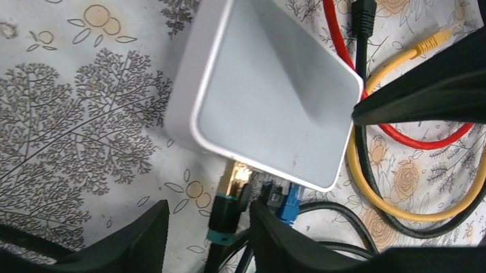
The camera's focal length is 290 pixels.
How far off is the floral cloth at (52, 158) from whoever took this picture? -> Roughly 13.2 centimetres.
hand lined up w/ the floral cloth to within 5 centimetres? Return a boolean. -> False
